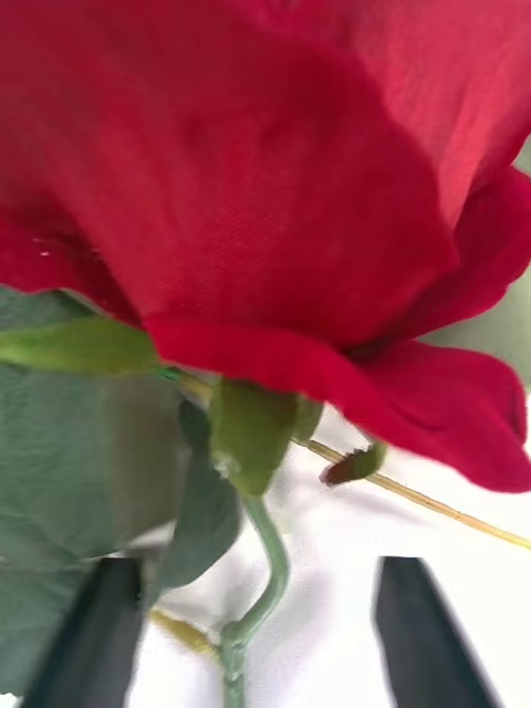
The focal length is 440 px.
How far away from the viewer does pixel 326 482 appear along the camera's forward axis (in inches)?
4.67

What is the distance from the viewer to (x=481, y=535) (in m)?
0.130

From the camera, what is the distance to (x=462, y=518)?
12.8 cm

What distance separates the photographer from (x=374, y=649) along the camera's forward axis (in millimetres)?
127

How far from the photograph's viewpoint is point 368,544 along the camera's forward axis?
123 millimetres

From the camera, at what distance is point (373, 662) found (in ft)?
0.417

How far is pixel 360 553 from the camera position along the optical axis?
0.123 meters

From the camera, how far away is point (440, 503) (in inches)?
4.96
